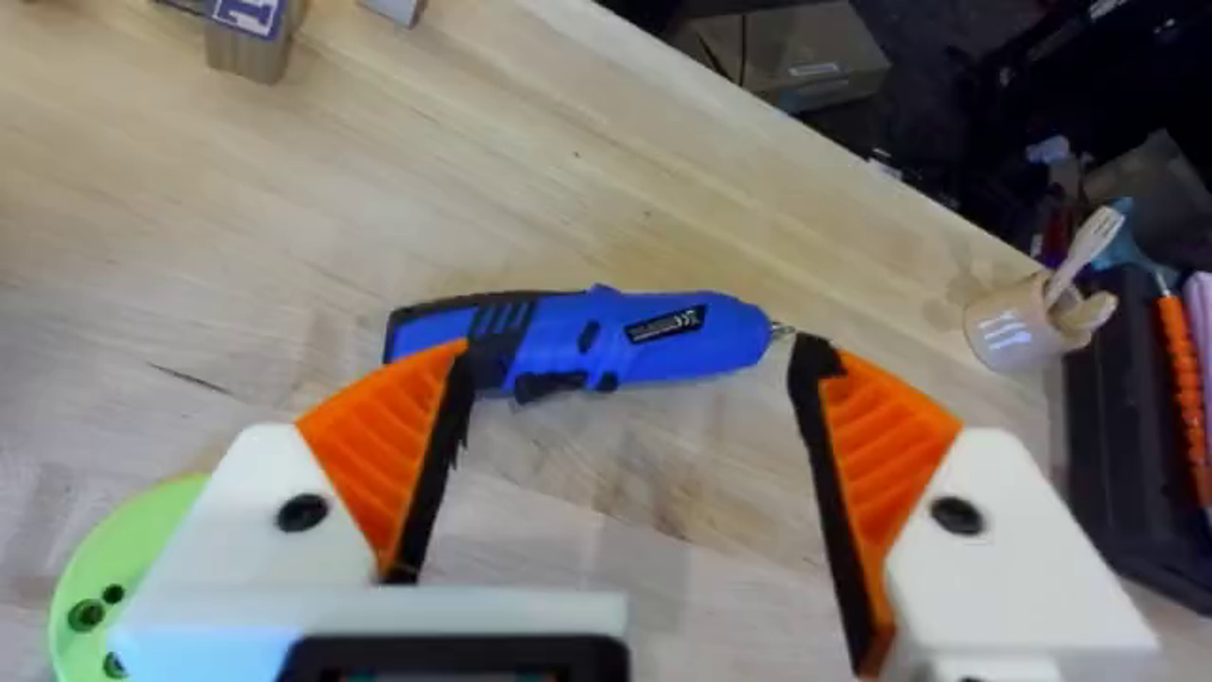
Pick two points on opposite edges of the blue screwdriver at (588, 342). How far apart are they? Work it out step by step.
Physical size ≈ 4.7 cm
Opposite edges: (584, 291), (592, 389)
Size in pixels = √((592 - 584)² + (389 - 291)²) = 98 px
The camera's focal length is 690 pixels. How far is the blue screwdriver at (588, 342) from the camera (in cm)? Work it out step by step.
Distance = focal length · physical size / size in pixels = 690 · 4.7 / 98 = 33.1 cm
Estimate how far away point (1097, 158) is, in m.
1.942
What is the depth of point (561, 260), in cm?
37.9
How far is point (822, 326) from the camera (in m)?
0.450
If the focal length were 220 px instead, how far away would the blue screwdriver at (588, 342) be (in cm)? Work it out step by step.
Distance = focal length · physical size / size in pixels = 220 · 4.7 / 98 = 10.6 cm
